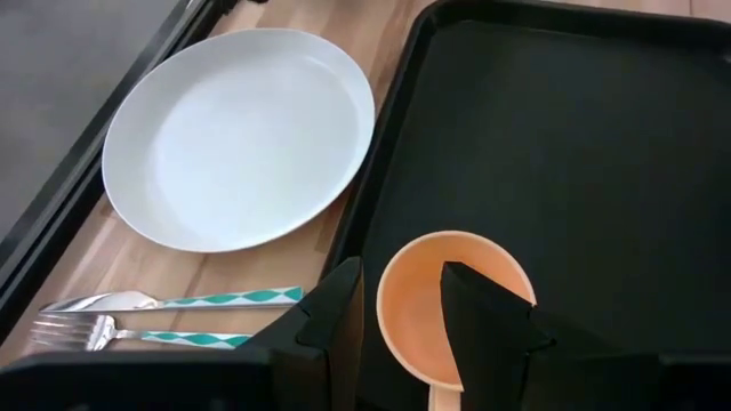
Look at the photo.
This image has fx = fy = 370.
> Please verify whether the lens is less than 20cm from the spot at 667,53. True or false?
false
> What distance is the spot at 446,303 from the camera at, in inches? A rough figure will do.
4in
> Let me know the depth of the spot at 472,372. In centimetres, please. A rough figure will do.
8cm
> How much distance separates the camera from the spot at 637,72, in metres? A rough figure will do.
0.37m
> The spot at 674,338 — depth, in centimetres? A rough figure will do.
27cm
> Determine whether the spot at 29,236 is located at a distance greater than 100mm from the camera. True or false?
true
